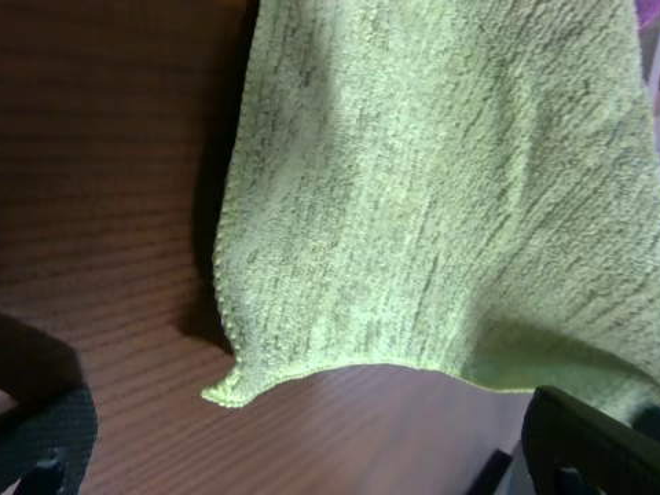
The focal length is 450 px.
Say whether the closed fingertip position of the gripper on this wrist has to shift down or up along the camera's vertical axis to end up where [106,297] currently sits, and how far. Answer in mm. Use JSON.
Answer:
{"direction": "up", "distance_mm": 23}

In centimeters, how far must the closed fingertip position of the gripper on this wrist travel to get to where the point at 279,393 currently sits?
6.8

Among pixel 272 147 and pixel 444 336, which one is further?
pixel 444 336

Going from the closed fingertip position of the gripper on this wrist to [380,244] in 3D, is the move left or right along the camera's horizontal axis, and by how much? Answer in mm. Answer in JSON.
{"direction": "right", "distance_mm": 27}

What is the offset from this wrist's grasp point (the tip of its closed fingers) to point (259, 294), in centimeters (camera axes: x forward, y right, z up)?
(3.7, -1.5, 2.0)

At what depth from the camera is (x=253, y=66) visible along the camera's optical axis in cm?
11.2

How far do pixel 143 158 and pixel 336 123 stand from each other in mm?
65

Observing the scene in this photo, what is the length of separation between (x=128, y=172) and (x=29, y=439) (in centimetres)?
5.4

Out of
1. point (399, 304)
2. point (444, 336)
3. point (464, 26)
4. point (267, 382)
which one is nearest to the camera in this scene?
point (267, 382)

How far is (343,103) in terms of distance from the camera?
0.466 ft

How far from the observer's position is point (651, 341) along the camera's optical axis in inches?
7.89

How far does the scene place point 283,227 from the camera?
134 mm

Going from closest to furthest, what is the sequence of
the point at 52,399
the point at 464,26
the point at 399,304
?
1. the point at 52,399
2. the point at 464,26
3. the point at 399,304

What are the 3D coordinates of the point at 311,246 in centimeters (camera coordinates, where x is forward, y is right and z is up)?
(14.6, -0.6, 0.0)

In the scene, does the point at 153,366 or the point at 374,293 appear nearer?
the point at 153,366

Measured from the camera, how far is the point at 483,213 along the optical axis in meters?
0.210

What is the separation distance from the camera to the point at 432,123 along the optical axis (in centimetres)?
18.6

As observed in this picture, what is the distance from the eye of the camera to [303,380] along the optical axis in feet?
0.558

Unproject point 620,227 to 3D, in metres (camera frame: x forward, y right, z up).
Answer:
(0.189, 0.119, 0.008)

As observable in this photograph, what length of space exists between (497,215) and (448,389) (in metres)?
0.170

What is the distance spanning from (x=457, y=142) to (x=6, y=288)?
17.1cm

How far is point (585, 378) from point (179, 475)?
185 millimetres

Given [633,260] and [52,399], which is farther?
[633,260]

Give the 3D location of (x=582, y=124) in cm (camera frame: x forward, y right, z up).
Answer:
(18.2, 10.0, 4.9)

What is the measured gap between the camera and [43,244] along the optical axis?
0.272 ft

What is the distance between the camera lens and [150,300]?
10.6 centimetres

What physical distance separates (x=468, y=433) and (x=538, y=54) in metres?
0.350
